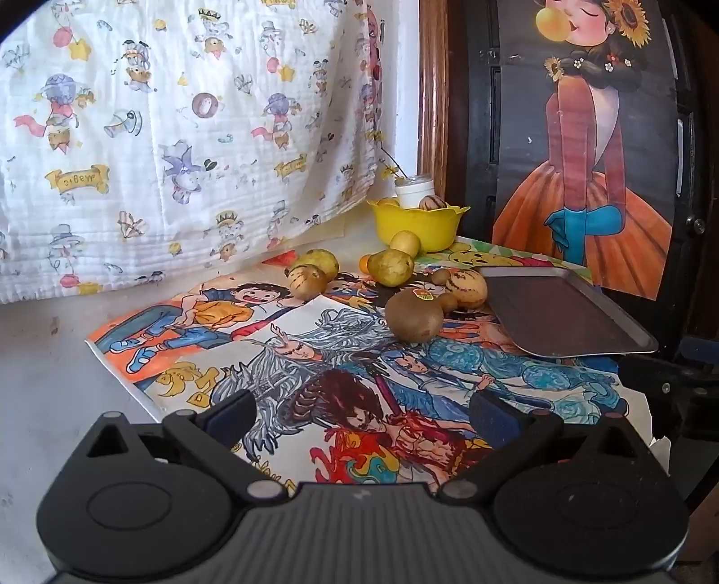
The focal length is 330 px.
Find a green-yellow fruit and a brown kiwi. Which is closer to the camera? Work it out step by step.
Green-yellow fruit: pixel (390, 268), depth ≈ 45.7 cm
Brown kiwi: pixel (413, 313), depth ≈ 30.9 cm
Depths: 30.9 < 45.7
Answer: brown kiwi
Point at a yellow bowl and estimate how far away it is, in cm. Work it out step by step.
Position in the image: (435, 227)
Edge pixels: (375, 225), (457, 230)
Size in the image = √((457 - 375)² + (230 - 225)²) = 82 px
Physical size ≈ 16.9 cm
Depth = focal length × physical size / size in the image = 330 × 16.9 / 82 = 68.0 cm
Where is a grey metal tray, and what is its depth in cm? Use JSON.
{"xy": [550, 313], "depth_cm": 39.6}
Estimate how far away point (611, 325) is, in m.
0.35
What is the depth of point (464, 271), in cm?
41.0
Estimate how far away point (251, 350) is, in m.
0.29
